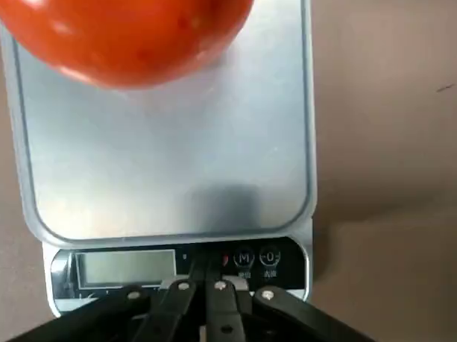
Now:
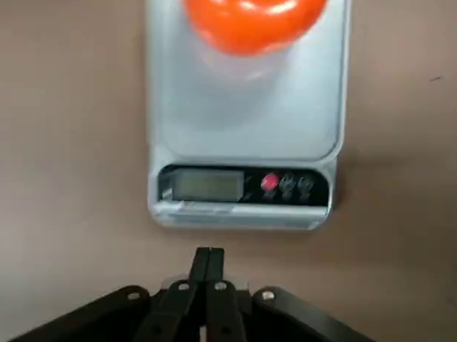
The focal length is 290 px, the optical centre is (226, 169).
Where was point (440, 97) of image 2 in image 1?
[452, 116]
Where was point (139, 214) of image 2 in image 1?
[40, 309]
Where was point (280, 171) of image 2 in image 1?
[230, 246]
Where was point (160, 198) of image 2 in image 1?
[58, 293]
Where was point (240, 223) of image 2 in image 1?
hidden
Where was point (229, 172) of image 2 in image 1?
[155, 249]
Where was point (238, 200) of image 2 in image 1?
hidden
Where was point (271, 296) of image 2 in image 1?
on the gripper
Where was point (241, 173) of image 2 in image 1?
[174, 249]
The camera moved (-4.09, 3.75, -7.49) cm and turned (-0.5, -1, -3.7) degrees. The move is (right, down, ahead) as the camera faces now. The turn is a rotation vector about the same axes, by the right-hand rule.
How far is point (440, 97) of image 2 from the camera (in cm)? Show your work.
In image 1: (452, 116)
Lens distortion: small
Corrected for the turn = (452, 116) rotated by (0.5, 1, 3.7) degrees = (464, 128)
Parallax in y = 128 - 97 = 31 px
Pixels from centre = 128 - 169 = -41 px
Depth = (focal length * move down - pixels from centre * move ahead) / parallax = (290 * 3.75 - (-41) * (-7.49)) / 31 = (1087.5 - 307.09) / 31 = 780.41 / 31 = 25.2 cm
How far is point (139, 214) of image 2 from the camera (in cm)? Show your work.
In image 1: (40, 309)
Lens distortion: small
Corrected for the turn = (40, 309) rotated by (0.5, 1, 3.7) degrees = (39, 292)
Parallax in x = 39 - 139 = -100 px
Pixels from centre = 39 - 226 = -187 px
Depth = (focal length * move right - pixels from centre * move ahead) / parallax = (290 * (-4.09) - (-187) * (-7.49)) / (-100) = (-1186.1 - 1400.63) / (-100) = -2586.73 / (-100) = 25.9 cm
